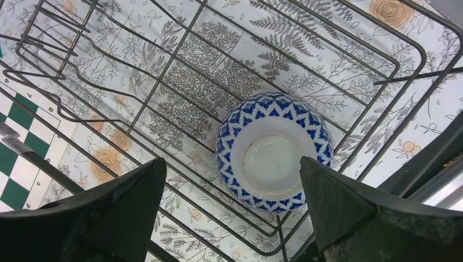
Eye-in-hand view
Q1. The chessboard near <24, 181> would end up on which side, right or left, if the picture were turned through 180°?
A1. Right.

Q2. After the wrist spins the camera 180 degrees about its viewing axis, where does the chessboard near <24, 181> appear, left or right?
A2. Right.

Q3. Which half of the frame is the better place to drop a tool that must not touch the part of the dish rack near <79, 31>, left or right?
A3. Right.

